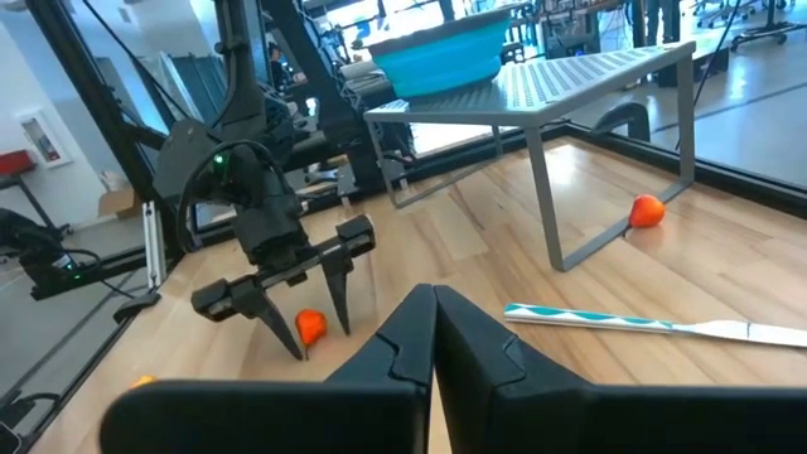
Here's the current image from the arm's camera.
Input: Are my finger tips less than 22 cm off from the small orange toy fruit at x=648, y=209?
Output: No.
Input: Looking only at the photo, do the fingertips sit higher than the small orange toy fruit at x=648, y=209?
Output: No.
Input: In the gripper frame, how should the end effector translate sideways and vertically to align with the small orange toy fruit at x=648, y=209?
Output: Right by 23.6 cm, down by 6.8 cm.
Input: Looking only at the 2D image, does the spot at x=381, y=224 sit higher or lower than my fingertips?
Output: Higher.
